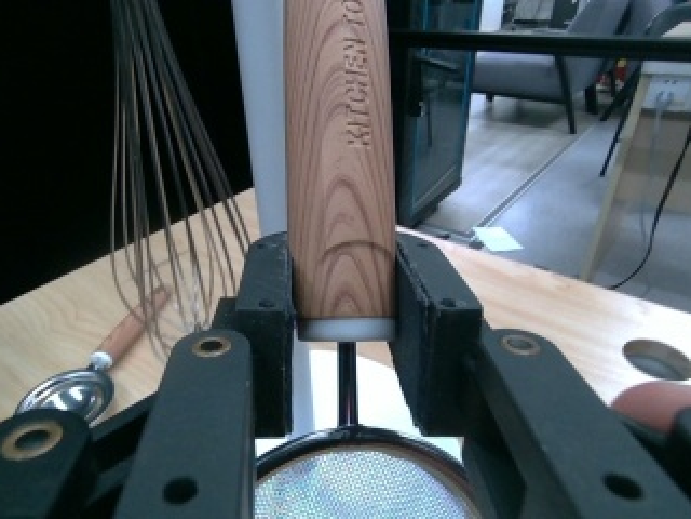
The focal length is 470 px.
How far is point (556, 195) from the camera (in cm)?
214.5
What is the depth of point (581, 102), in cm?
313.2
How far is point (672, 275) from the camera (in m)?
1.592
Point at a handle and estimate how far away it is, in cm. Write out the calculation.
Pixel: (337, 44)
Endpoints: (288, 171), (392, 169)
Size in pixels = sqrt((392 - 288)^2 + (171 - 169)^2) = 104 px
Actual size ≈ 2.2 cm
Distance from the camera = focal length * actual size / size in pixels = 470 * 2.2 / 104 = 9.9 cm
